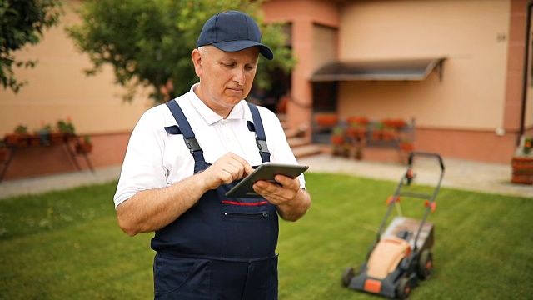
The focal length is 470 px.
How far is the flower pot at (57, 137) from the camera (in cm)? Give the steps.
Opposite edges: (50, 138), (64, 138)
Actual size ≈ 27.0 cm
Size in the image = 64 − 50 = 14 px
Depth = focal length × actual size / size in the image = 470 × 27.0 / 14 = 906.4 cm
